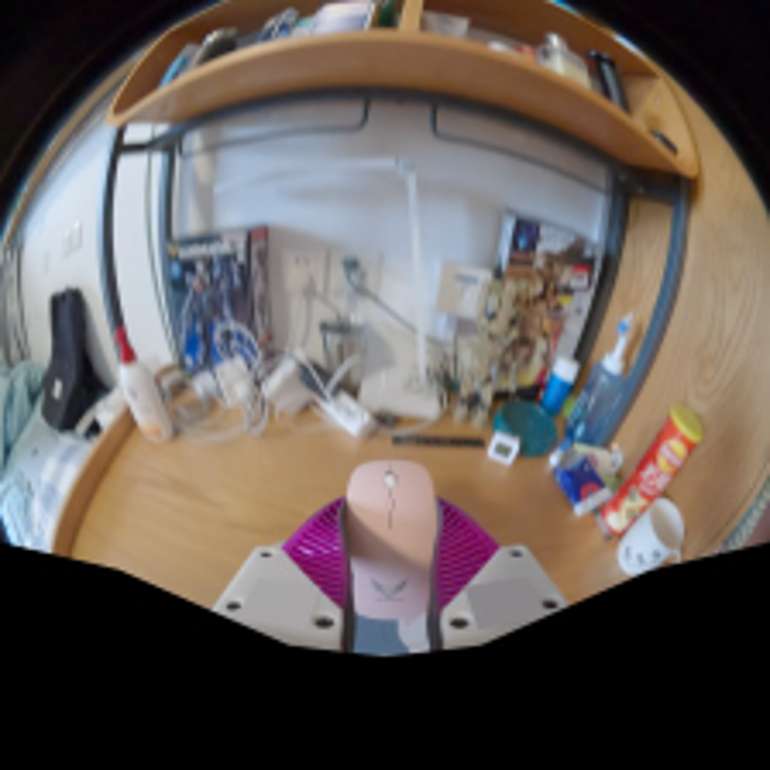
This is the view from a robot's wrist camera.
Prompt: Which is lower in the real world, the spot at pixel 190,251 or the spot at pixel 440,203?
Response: The spot at pixel 190,251

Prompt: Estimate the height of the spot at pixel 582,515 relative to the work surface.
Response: ~0.0 inches

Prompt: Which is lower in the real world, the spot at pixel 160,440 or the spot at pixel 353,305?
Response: The spot at pixel 160,440

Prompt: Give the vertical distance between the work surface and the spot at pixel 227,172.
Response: ~16.8 inches

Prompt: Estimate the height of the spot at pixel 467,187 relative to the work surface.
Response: ~15.7 inches

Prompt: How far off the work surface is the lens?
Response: ~13.8 inches

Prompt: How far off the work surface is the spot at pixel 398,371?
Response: ~0.9 inches

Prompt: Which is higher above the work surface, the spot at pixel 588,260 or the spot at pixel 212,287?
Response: The spot at pixel 588,260

